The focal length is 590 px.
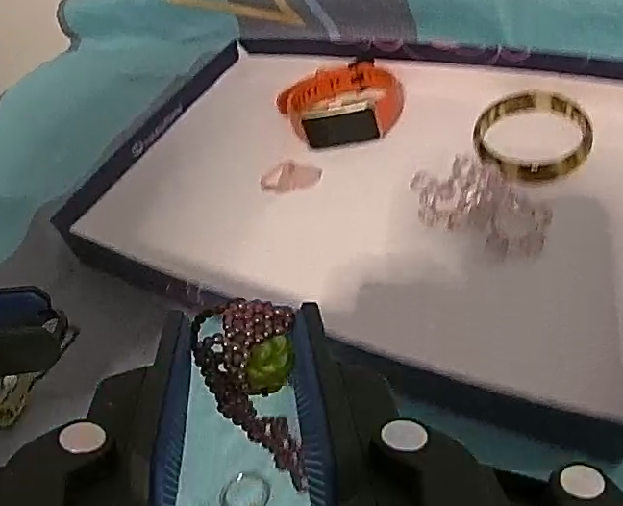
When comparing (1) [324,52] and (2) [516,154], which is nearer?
(2) [516,154]

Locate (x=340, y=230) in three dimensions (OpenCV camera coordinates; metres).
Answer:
(0.014, -0.010, 0.279)

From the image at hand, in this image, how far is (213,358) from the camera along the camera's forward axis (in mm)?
124

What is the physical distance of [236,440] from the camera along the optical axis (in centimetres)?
22.2

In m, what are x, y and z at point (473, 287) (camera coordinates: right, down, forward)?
(0.067, 0.015, 0.236)

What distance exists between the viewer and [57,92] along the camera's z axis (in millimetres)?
503

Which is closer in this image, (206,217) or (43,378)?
(43,378)

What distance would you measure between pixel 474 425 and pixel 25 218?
0.315 metres

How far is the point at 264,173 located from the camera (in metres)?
0.323

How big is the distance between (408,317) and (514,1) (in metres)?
0.219

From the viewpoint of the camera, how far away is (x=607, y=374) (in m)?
0.193

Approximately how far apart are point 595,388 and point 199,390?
0.157 metres

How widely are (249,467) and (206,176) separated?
0.595 feet

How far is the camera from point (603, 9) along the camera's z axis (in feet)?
0.974

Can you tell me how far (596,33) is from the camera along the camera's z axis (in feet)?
1.011

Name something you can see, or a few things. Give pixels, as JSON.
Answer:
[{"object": "purple beaded bracelet", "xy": [236, 361]}]

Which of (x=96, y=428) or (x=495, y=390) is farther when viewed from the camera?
(x=495, y=390)

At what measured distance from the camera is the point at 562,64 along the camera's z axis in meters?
0.274
